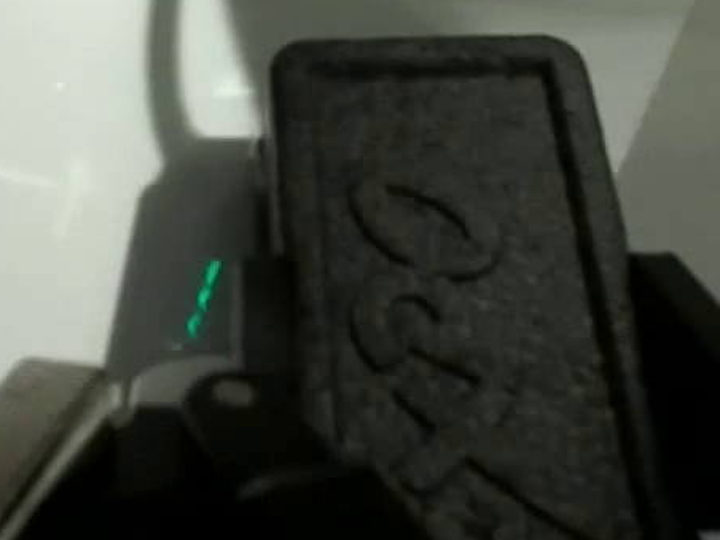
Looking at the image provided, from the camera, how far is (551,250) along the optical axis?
15.9 centimetres

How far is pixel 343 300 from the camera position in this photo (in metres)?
0.152

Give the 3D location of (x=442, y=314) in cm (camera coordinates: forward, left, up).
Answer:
(15.2, -1.0, -0.6)

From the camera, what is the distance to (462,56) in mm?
170

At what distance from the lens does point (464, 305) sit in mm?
153

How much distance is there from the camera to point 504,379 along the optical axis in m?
0.148

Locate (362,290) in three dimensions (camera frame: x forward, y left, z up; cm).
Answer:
(15.2, 0.0, -0.3)

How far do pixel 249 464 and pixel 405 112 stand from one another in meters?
0.072

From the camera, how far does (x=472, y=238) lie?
158 millimetres

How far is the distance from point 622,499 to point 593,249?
3.3 cm

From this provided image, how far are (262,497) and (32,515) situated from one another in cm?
2.0

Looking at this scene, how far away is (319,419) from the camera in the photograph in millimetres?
142

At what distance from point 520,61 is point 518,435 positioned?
57mm

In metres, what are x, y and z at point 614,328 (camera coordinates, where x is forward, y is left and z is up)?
(0.152, -0.032, -0.007)

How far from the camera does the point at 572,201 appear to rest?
16.2cm

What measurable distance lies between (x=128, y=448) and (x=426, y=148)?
0.065 meters

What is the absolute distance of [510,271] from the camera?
15.6 centimetres

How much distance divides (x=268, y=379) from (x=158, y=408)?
0.012 meters
